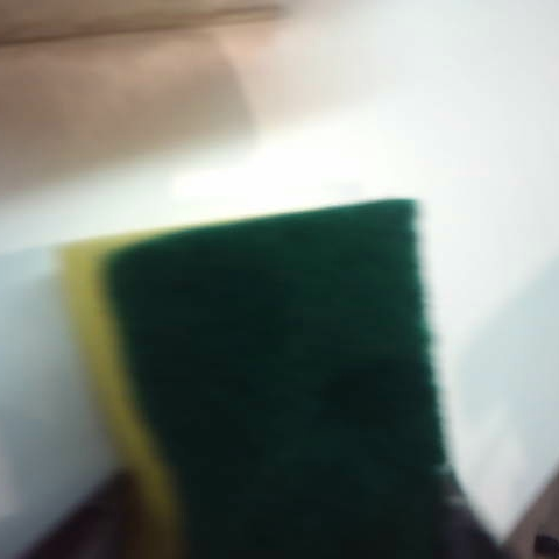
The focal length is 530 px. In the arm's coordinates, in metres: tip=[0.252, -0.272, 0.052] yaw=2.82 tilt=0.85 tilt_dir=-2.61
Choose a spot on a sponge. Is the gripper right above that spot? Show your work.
Sponge: at (275, 373)
Going straight down, the gripper lands at: (266, 485)
Error right in the picture: about -0.001 m
Error up in the picture: about 0.021 m
Picture right, in the arm's axes = (cos(yaw), sin(yaw)) = (cos(2.82), sin(2.82)) = (-0.949, 0.316)
Picture up, in the arm's axes = (-sin(yaw), cos(yaw)) = (-0.316, -0.949)
Move = error right * picture right + error up * picture up = -0.001 * (-0.949, 0.316) + 0.021 * (-0.316, -0.949) = (-0.006, -0.020) m
New position = tip + move = (0.252, -0.272) + (-0.006, -0.020) = (0.246, -0.292) m
Length of the move = sqrt((-0.006)^2 + (-0.020)^2) = 0.021 m
Lined up (within 0.02 m)? 0.021 >= 0.02, so no
